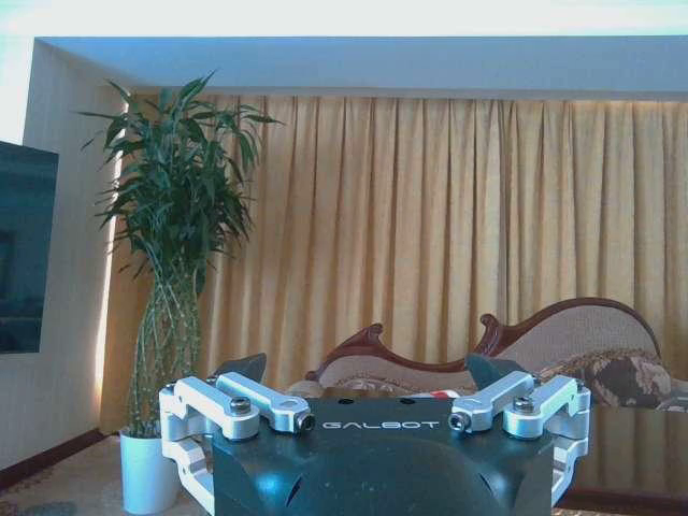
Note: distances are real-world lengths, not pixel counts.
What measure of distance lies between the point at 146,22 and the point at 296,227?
1.339m

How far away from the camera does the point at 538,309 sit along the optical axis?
8.402 feet

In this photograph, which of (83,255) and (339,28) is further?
(83,255)

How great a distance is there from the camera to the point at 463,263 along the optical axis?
8.523 ft

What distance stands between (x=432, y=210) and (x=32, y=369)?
2.413 metres

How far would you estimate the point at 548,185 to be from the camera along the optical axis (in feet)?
8.758

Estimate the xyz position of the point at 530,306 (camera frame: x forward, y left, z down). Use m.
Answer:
(2.595, -1.136, 0.268)

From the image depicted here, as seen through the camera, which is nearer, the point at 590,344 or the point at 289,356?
the point at 590,344

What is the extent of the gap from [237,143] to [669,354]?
2967 millimetres

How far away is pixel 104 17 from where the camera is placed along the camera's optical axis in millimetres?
2082

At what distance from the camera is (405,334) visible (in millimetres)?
2610

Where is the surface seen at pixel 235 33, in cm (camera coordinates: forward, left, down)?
(201.1, 52.6, -109.9)

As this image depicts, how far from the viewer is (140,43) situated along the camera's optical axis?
2.126 meters

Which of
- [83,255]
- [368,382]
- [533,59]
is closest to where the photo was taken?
[368,382]

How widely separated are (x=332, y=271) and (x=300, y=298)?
0.268 metres

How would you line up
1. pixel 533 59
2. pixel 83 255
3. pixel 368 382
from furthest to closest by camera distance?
pixel 83 255
pixel 533 59
pixel 368 382

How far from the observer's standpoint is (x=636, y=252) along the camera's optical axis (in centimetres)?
257.0

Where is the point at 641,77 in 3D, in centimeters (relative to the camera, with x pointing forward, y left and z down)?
(225.4, -158.6, -99.7)

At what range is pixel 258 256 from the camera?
2729mm

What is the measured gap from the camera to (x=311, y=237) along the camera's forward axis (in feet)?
8.939

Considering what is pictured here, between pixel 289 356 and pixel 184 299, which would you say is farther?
pixel 289 356

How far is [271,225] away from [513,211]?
153.4 cm

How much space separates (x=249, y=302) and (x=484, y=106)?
1.945m
